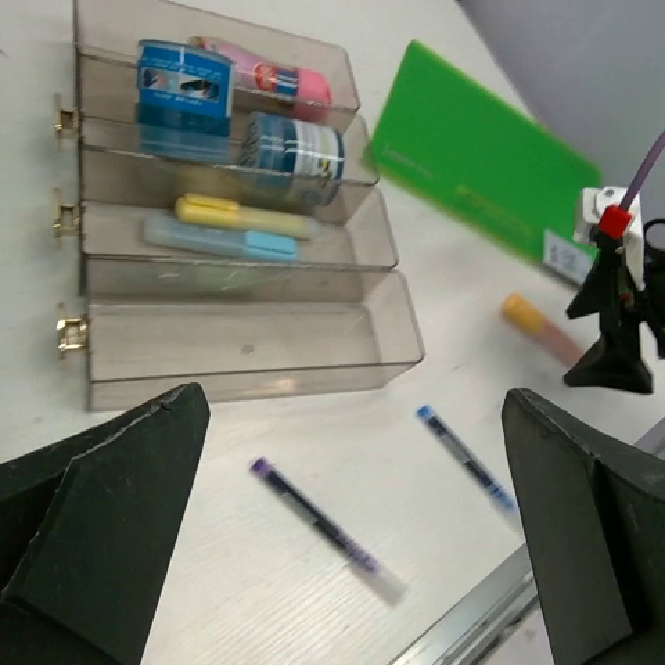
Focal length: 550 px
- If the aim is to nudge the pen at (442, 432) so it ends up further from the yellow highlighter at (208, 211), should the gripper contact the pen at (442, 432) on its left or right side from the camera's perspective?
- Left
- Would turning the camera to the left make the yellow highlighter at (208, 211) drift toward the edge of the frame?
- No
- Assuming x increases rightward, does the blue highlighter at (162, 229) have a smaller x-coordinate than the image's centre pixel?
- Yes
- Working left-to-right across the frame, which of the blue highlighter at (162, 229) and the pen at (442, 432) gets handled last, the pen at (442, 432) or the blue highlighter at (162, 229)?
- The pen
